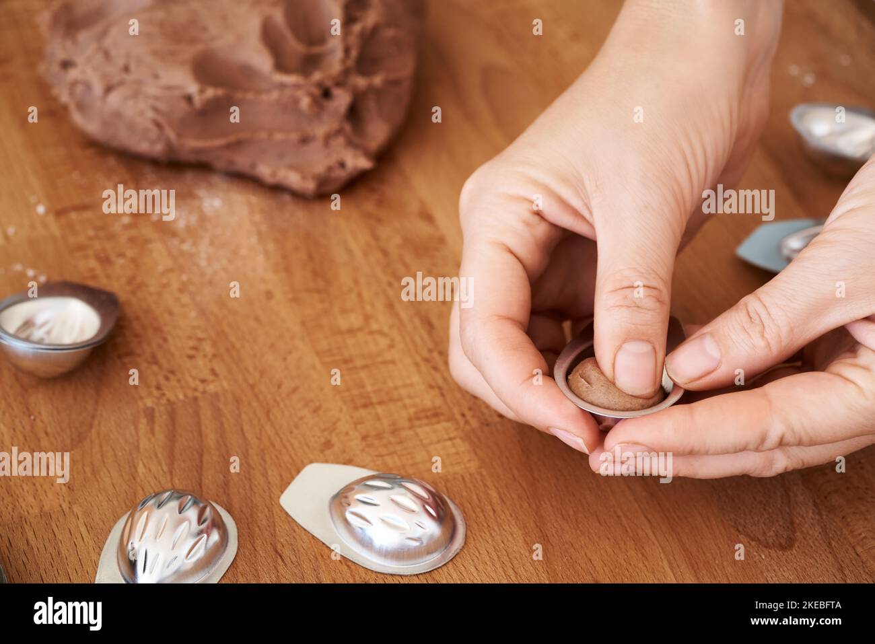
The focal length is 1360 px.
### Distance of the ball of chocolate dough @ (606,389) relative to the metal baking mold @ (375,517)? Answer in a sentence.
The real-world distance between the metal baking mold @ (375,517) and the ball of chocolate dough @ (606,389) is approximately 7.5 cm.

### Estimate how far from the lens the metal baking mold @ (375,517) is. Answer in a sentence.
The photo places the metal baking mold @ (375,517) at a depth of 38.8 cm.

